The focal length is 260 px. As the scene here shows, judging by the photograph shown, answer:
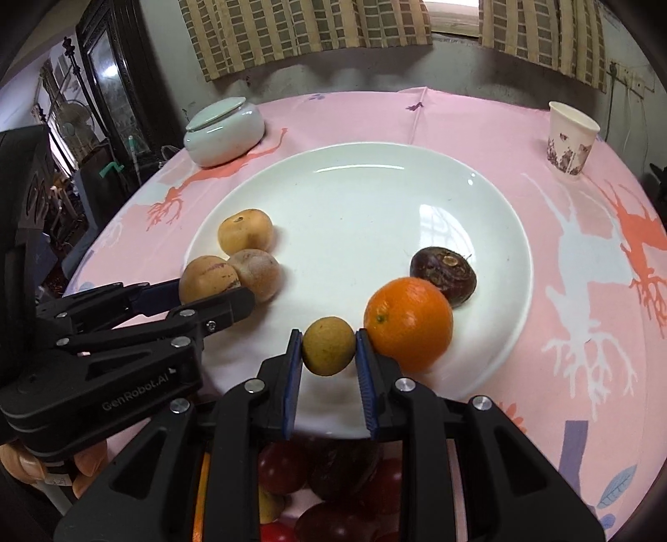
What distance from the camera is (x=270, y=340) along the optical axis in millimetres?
160

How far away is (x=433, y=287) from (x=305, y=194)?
170mm

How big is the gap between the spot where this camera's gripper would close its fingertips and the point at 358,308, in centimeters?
4.1

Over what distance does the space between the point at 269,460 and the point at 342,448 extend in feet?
0.13

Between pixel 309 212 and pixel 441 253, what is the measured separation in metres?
0.13

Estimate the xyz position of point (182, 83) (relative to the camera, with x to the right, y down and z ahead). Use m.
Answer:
(-0.770, -0.988, 0.897)

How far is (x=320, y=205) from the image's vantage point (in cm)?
23.1

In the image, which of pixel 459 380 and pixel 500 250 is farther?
pixel 500 250

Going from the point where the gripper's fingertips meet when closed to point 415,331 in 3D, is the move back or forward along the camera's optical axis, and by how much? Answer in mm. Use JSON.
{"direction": "back", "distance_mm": 27}

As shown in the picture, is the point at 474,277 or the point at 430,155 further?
the point at 430,155

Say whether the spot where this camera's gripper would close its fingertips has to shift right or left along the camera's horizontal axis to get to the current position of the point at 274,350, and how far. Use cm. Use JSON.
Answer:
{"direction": "left", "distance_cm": 3.7}

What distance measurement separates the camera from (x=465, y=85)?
0.62m

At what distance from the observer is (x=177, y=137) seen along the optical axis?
3.641 ft

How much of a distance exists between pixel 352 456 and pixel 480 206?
0.19 metres

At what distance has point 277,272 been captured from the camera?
17.1 cm

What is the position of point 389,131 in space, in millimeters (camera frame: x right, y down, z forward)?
(78, -186, 296)

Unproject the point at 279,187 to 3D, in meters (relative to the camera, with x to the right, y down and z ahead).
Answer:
(-0.052, -0.085, 0.246)

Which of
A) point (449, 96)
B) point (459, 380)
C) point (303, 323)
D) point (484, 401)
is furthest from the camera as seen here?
point (449, 96)

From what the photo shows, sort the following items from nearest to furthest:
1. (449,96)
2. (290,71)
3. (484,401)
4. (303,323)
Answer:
1. (484,401)
2. (303,323)
3. (449,96)
4. (290,71)

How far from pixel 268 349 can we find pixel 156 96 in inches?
58.01

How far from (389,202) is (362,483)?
20.7 cm

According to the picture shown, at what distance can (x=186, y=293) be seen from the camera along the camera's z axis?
0.439 ft

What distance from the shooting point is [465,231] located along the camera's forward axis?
0.590 ft

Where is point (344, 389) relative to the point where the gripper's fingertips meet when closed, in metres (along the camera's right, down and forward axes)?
(0.007, 0.028, 0.002)

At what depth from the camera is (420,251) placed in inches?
6.04

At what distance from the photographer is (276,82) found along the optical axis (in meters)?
0.84
